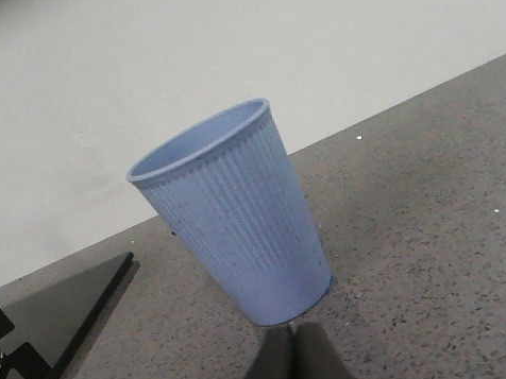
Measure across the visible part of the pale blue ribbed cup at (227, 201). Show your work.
Actual size: about 12.2 cm
Endpoints: (191, 128), (287, 320)
Size in the image = sqrt((287 - 191)^2 + (320 - 128)^2) = 215 px
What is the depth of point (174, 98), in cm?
54.8
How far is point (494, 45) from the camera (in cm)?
50.4
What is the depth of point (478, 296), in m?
0.230
